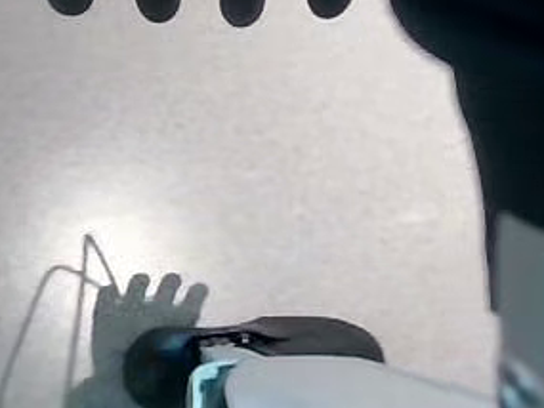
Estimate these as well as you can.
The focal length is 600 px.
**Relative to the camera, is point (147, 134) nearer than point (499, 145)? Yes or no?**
no

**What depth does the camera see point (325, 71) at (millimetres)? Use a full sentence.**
Point (325, 71) lies at roughly 543 mm from the camera.

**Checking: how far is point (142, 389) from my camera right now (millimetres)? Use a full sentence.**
The camera is separated from point (142, 389) by 402 mm.

